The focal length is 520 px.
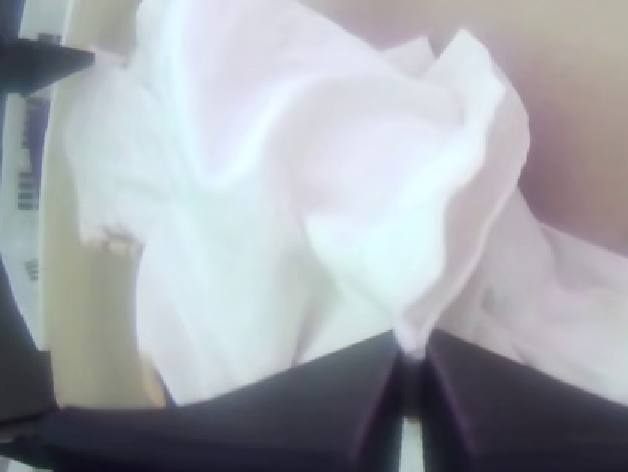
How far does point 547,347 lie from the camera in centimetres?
16.7

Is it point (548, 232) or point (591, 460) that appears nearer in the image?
point (591, 460)

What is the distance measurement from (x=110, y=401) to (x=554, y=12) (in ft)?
1.824

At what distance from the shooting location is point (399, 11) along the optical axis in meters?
0.231

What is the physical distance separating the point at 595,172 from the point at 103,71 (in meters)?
0.411

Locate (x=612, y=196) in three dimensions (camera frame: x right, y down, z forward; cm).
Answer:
(11.0, -1.4, 16.9)

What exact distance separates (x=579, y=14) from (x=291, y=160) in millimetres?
128

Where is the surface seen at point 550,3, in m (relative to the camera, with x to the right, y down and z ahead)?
(0.093, -0.095, 0.178)

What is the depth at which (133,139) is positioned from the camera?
37.2cm

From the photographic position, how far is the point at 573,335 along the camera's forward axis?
164 millimetres

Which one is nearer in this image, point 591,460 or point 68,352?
point 591,460

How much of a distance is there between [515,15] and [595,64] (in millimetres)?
42

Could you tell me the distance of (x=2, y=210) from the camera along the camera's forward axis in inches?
36.90

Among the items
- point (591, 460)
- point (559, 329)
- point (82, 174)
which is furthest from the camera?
point (82, 174)

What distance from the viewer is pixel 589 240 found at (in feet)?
0.572

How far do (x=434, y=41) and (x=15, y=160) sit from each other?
0.965 metres

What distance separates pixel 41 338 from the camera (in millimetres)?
705

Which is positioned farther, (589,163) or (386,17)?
(386,17)

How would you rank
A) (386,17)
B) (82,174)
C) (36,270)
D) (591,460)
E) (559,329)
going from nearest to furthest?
(591,460), (559,329), (386,17), (82,174), (36,270)

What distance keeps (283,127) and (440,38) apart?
10.8 centimetres

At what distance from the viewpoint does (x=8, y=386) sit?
1208 millimetres

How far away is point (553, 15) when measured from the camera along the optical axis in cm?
17.8

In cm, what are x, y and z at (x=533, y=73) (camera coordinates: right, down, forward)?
(8.7, -6.6, 18.7)
